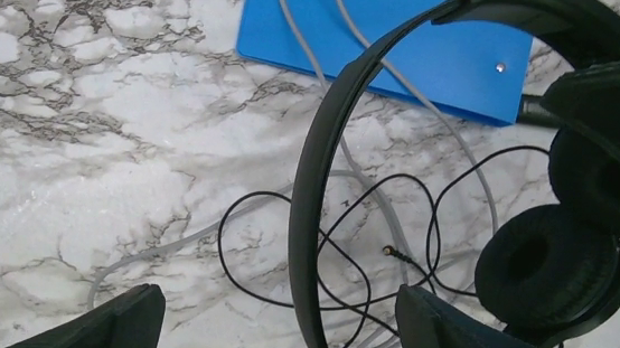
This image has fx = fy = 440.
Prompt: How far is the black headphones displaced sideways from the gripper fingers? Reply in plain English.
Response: Measured sideways from the fingers, the position of the black headphones is 12.9 centimetres to the right.

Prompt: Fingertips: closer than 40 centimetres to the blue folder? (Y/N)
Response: Y

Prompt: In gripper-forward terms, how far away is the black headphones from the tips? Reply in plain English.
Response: The approach depth from the fingertips to the black headphones is about 4.0 centimetres.

